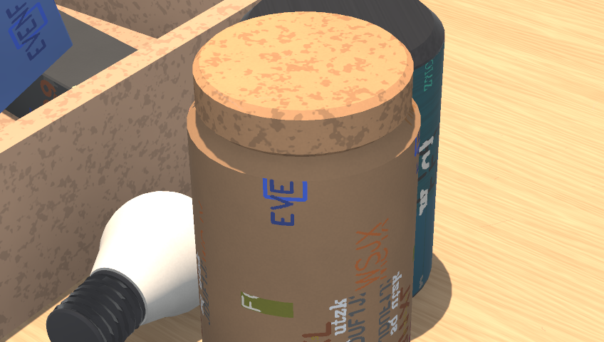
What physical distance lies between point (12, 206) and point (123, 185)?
0.198 feet

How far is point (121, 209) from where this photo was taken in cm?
46.4

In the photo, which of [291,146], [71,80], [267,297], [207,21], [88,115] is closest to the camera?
[291,146]

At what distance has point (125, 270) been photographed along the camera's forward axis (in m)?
0.442

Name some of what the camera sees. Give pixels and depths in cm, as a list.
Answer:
- bulb (134,273): 44.2 cm

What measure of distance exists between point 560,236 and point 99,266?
0.193m

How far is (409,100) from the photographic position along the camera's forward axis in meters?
0.362

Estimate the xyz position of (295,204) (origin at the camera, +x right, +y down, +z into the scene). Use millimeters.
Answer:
(-2, 9, 351)

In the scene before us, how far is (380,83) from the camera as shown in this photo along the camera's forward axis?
0.351 metres

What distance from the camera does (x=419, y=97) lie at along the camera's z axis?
0.429m

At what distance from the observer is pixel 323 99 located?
0.344 metres

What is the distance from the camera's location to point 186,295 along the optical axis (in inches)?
17.93

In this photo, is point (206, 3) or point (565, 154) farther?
point (206, 3)

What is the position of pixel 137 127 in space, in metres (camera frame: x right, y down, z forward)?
(-0.065, -0.017, 0.496)

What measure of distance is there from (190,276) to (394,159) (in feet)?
0.406

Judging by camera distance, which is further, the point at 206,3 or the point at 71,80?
the point at 206,3

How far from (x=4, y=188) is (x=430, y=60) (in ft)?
0.514

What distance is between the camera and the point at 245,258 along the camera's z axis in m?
0.367
